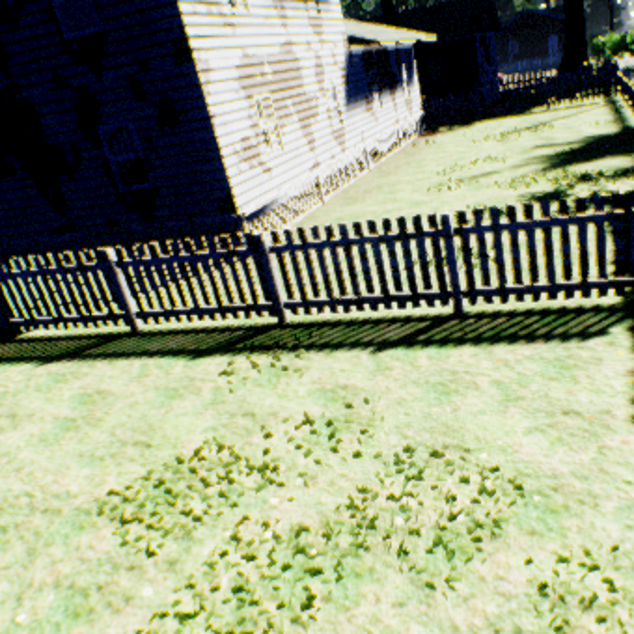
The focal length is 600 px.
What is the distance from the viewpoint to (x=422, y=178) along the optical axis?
20.2 m

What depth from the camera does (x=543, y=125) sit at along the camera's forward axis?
2540cm

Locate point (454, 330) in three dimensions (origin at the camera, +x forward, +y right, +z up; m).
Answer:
(8.73, 2.07, -0.21)

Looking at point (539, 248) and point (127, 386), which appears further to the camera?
point (539, 248)

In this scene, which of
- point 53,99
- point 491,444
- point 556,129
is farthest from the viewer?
point 556,129

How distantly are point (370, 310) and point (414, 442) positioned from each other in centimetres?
409

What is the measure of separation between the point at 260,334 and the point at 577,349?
17.2ft

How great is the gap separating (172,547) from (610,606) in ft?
12.9

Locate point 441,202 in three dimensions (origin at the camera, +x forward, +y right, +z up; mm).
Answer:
(16384, 3521, 3221)

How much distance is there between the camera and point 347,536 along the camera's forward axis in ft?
17.8

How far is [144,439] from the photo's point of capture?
8.00 m

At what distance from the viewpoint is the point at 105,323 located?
1231cm

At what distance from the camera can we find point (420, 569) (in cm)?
477

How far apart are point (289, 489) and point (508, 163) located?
650 inches

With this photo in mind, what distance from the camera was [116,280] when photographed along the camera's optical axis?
38.0ft

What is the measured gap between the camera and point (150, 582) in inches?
219

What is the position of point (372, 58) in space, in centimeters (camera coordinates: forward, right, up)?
(2432, 235, 1058)

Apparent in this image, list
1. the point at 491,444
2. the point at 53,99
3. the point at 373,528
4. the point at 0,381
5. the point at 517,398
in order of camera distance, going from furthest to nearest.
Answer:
the point at 53,99 → the point at 0,381 → the point at 517,398 → the point at 491,444 → the point at 373,528

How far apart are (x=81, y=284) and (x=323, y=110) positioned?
423 inches

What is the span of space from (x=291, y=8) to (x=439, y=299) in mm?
12585

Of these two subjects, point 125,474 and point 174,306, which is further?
point 174,306

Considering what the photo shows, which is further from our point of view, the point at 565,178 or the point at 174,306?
the point at 565,178

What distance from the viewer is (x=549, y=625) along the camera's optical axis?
4013mm
